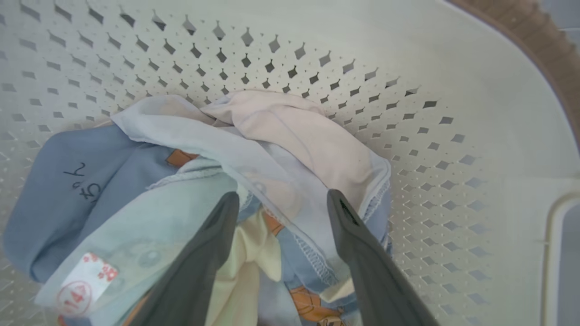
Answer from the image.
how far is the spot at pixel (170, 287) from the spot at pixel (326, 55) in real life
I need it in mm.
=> approx 103 mm
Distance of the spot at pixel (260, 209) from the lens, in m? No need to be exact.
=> Estimated at 0.11 m.
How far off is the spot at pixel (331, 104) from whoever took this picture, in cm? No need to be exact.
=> Maybe 13 cm.
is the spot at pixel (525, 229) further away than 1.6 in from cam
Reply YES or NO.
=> YES
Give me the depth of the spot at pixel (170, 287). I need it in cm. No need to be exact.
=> I'd estimate 6 cm.
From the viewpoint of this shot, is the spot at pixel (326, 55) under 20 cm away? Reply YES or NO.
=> YES
